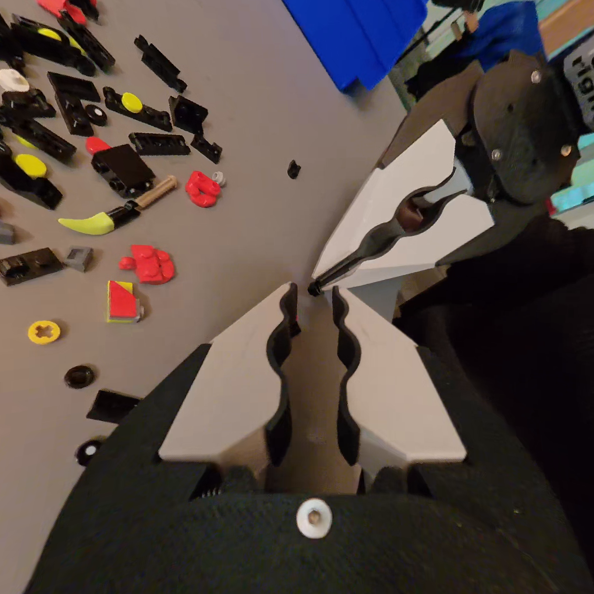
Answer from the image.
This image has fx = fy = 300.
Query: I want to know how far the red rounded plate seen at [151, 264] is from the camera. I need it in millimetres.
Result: 131 mm.
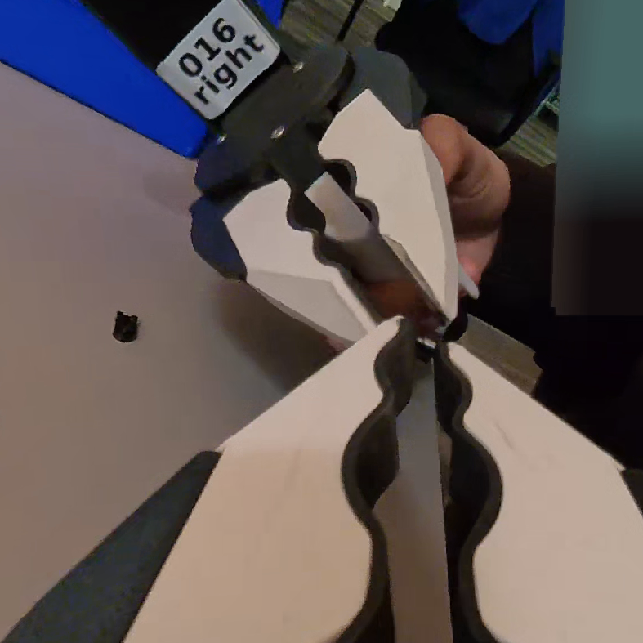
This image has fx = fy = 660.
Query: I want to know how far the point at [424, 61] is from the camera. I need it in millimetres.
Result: 2451 mm.
